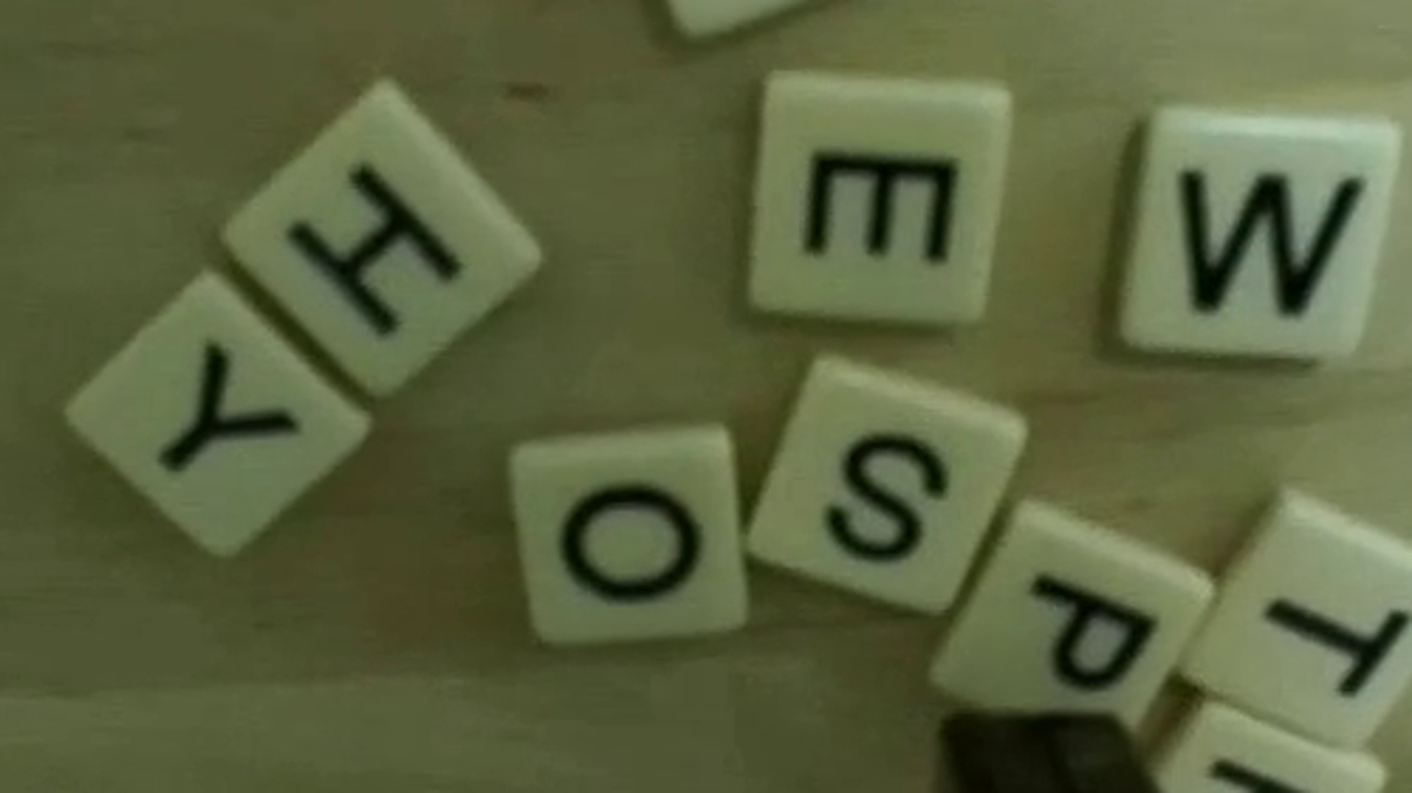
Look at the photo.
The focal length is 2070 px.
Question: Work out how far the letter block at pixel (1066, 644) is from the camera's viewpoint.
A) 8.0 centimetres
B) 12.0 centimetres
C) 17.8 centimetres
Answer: C

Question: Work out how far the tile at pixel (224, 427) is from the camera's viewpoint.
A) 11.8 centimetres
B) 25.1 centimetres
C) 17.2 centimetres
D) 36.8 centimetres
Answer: C

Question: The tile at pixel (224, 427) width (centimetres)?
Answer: 1.9 centimetres

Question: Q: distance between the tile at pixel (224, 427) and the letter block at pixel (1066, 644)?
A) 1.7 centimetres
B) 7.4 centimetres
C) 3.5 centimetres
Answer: B

